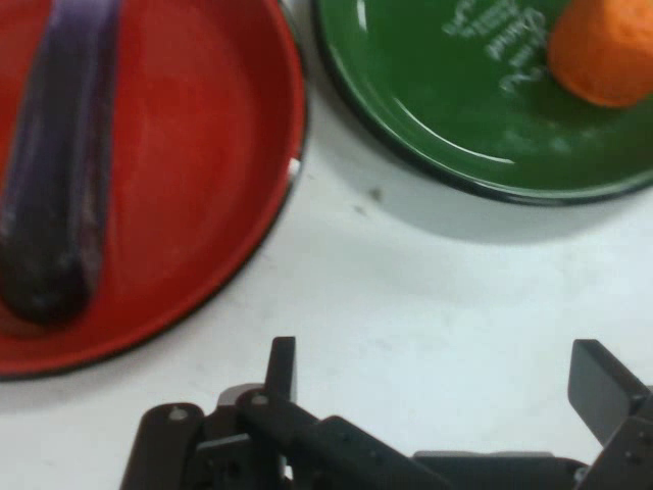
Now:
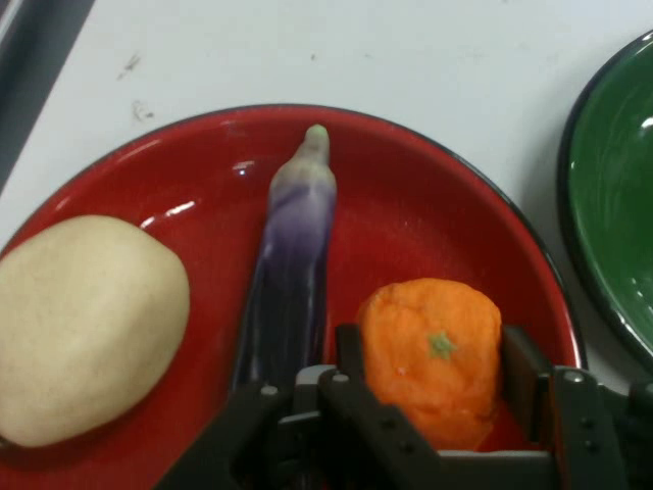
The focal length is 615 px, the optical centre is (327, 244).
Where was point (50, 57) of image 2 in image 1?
out of view
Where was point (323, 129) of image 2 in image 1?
out of view
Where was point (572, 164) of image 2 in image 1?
out of view
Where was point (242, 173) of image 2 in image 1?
out of view
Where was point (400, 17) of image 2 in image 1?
out of view
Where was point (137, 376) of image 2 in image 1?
out of view
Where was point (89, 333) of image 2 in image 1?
out of view
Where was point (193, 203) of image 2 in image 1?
out of view
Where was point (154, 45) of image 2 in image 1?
out of view
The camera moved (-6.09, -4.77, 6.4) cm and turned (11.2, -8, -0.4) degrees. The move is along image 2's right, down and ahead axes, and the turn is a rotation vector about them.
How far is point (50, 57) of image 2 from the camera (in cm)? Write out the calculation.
Match in image 1: out of view, so can't triangulate
Estimated depth ≈ 36.0 cm
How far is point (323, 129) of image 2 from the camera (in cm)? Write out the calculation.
Match in image 1: out of view, so can't triangulate
Estimated depth ≈ 27.1 cm
